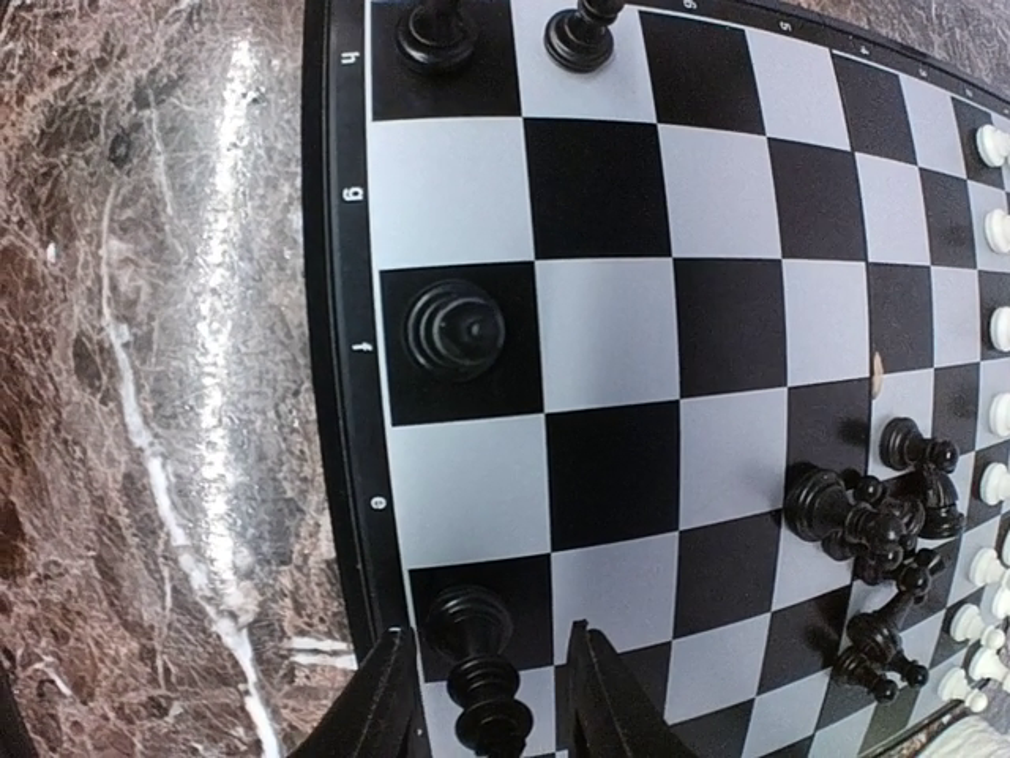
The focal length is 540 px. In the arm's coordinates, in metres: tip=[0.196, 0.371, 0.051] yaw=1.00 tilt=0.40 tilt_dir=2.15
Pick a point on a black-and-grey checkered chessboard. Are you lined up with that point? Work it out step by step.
Black-and-grey checkered chessboard: at (731, 213)
Spot straight below the gripper: (492, 655)
Gap right in the picture ≈ 0.061 m
Gap up in the picture ≈ 0.089 m
Picture right, in the arm's axes = (cos(yaw), sin(yaw)) = (cos(1.00), sin(1.00)) = (0.540, 0.841)
Picture up, in the arm's axes = (-sin(yaw), cos(yaw)) = (-0.841, 0.540)
Move = gap right · picture right + gap up · picture up = 0.061 · (0.540, 0.841) + 0.089 · (-0.841, 0.540) = (-0.042, 0.099) m
New position = tip + move = (0.196, 0.371) + (-0.042, 0.099) = (0.154, 0.470) m
Length of the move = √((-0.042)² + 0.099²) = 0.108 m
Lined up (within 0.02 m)? 0.108 ≥ 0.02, so no
